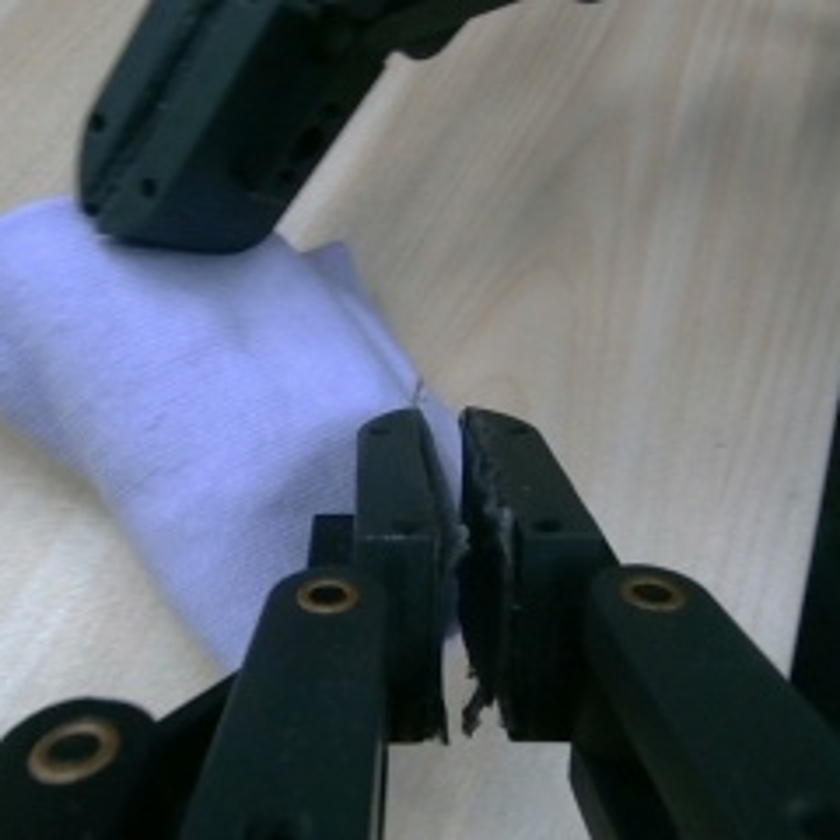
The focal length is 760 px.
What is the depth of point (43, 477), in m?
0.122
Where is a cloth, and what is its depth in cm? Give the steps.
Location: (194, 372)
Endpoints: (81, 475), (310, 253)
Size in the image = sqrt((310 - 81)^2 + (475 - 253)^2) = 319 px
Actual size: about 4.5 cm
Distance from the camera = focal length * actual size / size in the image = 760 * 4.5 / 319 = 10.7 cm
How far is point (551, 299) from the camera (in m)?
0.152
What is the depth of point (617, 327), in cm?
15.2
